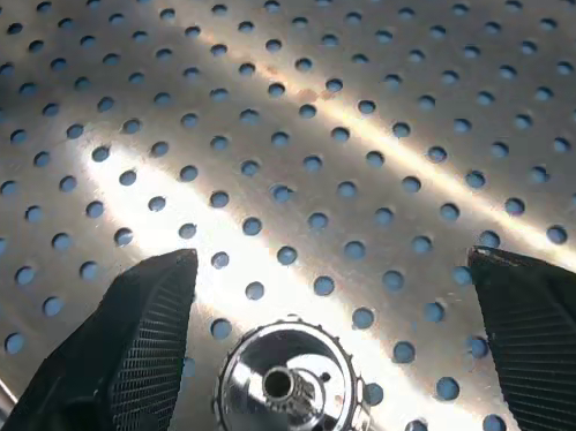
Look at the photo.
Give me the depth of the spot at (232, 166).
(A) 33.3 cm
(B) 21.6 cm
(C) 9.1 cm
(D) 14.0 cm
(B) 21.6 cm

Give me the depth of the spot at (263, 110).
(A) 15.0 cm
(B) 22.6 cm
(B) 22.6 cm

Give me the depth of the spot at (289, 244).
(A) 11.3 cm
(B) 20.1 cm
(B) 20.1 cm

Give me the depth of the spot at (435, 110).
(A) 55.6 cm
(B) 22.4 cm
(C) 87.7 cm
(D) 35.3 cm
(B) 22.4 cm

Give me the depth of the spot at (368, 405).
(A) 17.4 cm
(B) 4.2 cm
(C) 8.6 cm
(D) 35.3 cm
(A) 17.4 cm

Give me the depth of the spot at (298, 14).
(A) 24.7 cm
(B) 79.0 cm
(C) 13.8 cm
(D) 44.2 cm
(A) 24.7 cm

